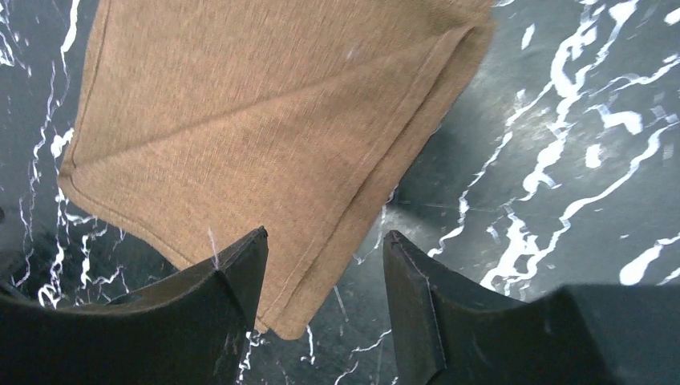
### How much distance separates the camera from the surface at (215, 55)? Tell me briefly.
Maybe 22.8cm.

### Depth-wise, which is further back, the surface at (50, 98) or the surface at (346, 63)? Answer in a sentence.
The more distant is the surface at (50, 98).

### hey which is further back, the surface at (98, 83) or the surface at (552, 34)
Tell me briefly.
Probably the surface at (98, 83).

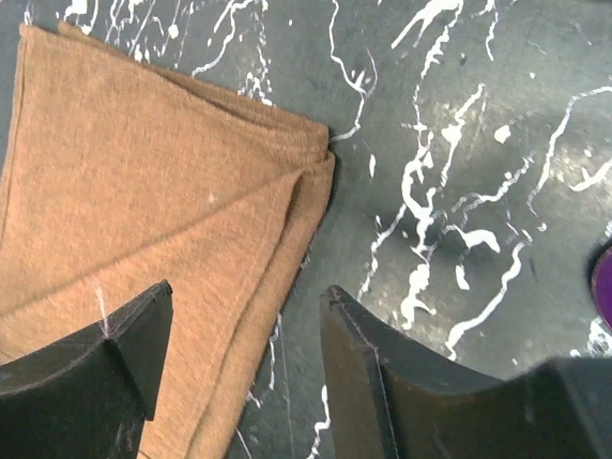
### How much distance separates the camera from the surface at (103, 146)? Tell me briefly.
Maybe 29.7cm.

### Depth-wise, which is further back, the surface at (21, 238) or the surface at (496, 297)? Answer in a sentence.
The more distant is the surface at (21, 238).

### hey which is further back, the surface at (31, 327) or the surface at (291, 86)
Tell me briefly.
Probably the surface at (31, 327).

